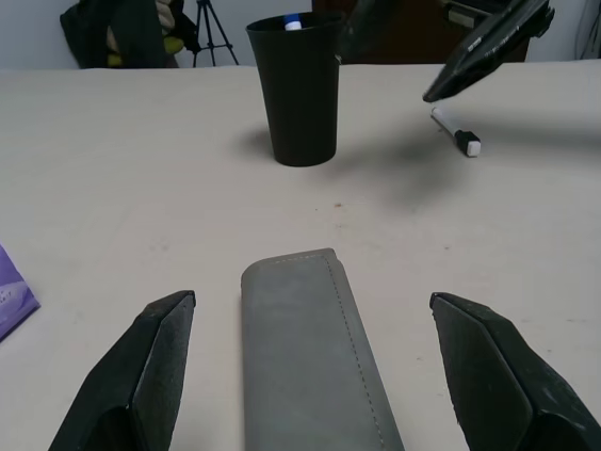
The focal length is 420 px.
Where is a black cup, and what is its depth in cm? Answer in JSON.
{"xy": [297, 63], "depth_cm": 32.1}
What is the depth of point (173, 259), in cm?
29.4
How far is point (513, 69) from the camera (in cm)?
53.6
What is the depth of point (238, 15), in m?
2.19
